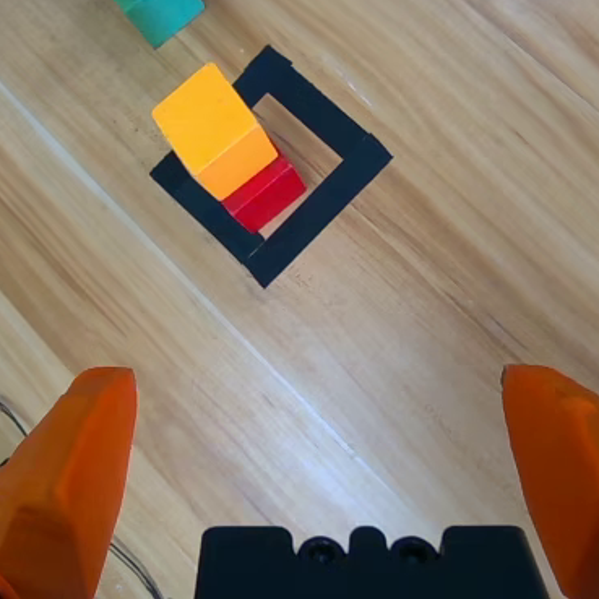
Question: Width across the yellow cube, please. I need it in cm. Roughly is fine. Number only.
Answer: 5

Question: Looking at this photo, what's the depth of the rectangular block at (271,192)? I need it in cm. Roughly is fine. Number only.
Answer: 33

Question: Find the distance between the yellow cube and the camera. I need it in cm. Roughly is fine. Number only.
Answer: 29

